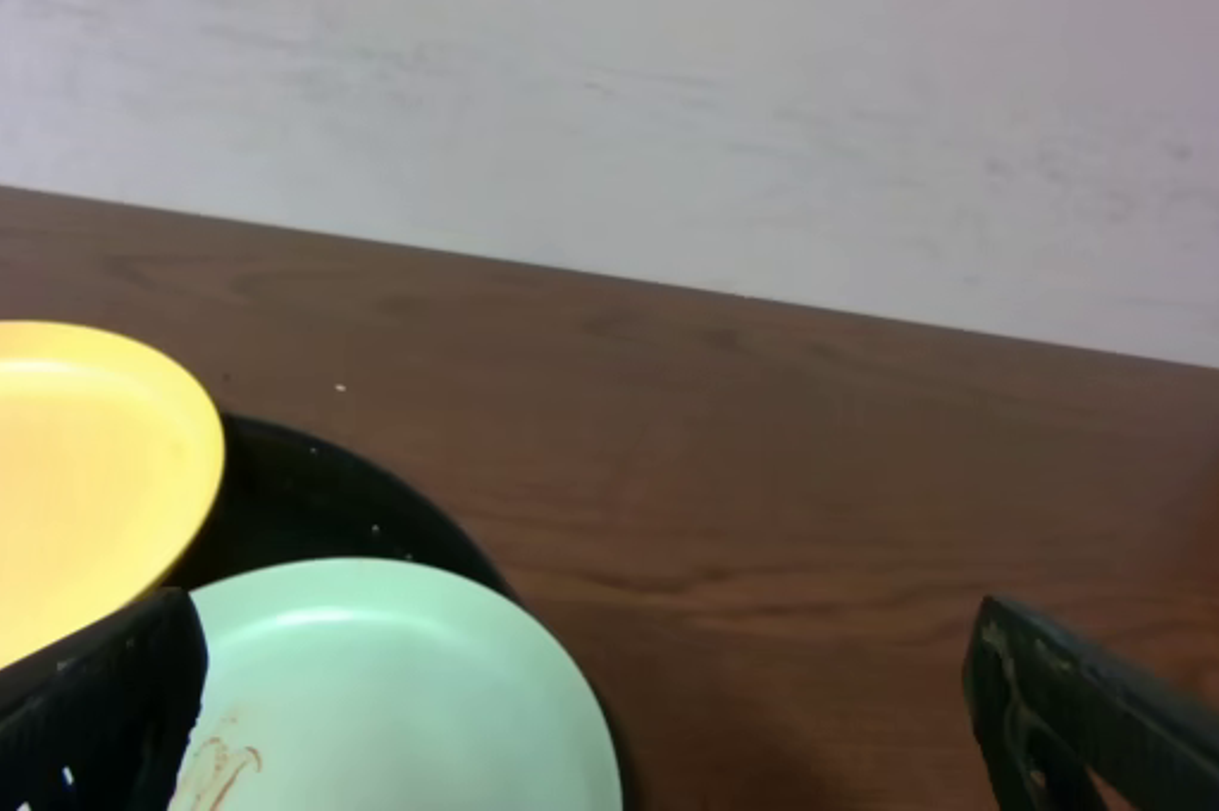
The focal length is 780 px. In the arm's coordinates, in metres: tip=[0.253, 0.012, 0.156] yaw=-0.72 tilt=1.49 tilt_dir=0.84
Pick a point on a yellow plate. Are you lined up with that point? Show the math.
Yellow plate: at (22, 432)
Going straight down, the gripper lands: below the image
Offset right in the image: about -0.227 m
Offset up in the image: about 0.207 m
Image right, in the arm's axes = (cos(yaw), sin(yaw)) = (cos(-0.72), sin(-0.72)) = (0.752, -0.659)
Image up, in the arm's axes = (-sin(yaw), cos(yaw)) = (0.659, 0.752)
Move = offset right * image right + offset up * image up = -0.227 * (0.752, -0.659) + 0.207 * (0.659, 0.752) = (-0.034, 0.305) m
Target = tip + move = (0.253, 0.012) + (-0.034, 0.305) = (0.219, 0.317) m
Distance to move = sqrt((-0.034)^2 + 0.305^2) = 0.307 m
Lined up (within 0.02 m)? 0.307 >= 0.02, so no
